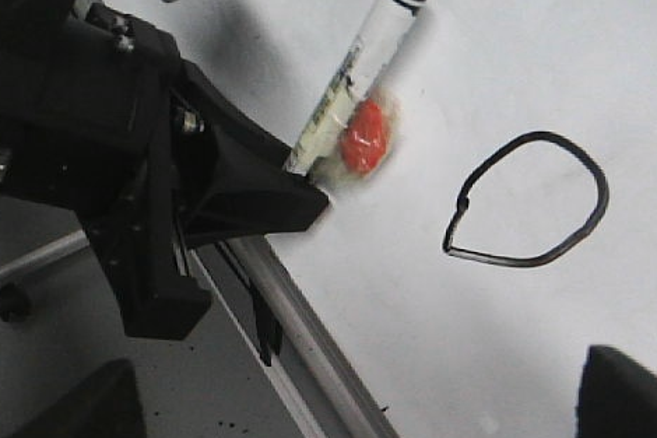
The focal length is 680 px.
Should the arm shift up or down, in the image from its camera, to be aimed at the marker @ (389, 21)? Up, toward the marker @ (389, 21).
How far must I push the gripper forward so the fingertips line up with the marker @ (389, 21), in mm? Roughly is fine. About 147mm.
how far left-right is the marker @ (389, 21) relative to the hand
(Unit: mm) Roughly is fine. Roughly 10mm right for the marker @ (389, 21).
